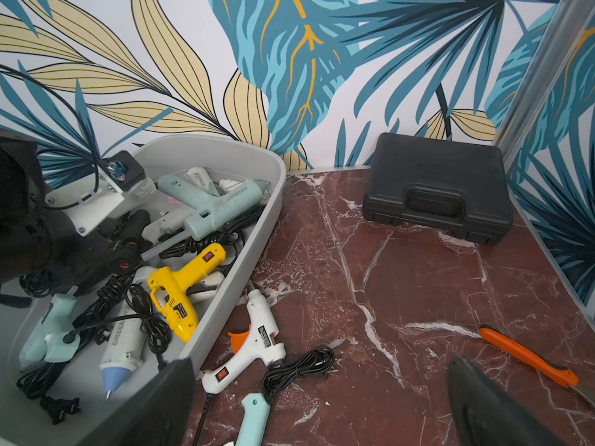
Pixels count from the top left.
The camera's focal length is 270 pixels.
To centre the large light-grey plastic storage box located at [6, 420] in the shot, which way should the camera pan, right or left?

Left

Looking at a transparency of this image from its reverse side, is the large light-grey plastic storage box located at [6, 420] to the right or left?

Right

